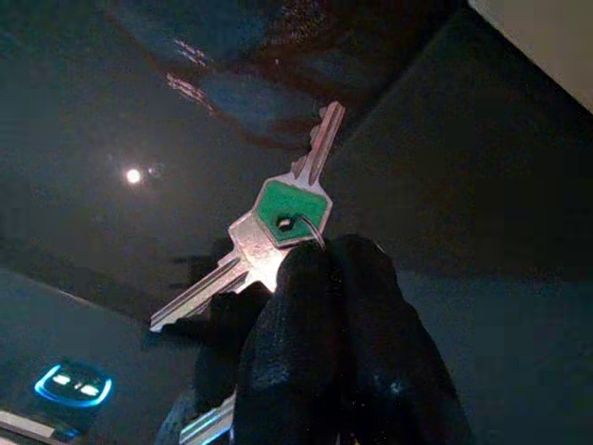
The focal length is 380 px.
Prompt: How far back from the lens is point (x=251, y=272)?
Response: About 4.1 inches.

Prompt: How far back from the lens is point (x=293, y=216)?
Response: About 4.2 inches.

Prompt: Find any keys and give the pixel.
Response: (x=279, y=218)

